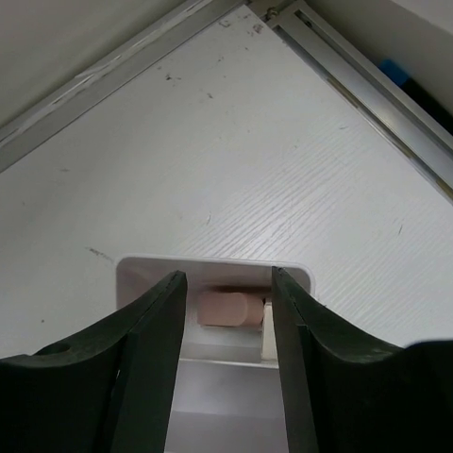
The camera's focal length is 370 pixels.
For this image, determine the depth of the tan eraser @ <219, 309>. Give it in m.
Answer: Approximately 0.255 m.
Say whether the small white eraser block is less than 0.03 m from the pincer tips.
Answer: No.
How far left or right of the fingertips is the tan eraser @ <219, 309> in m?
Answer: Around 0.010 m to the left.
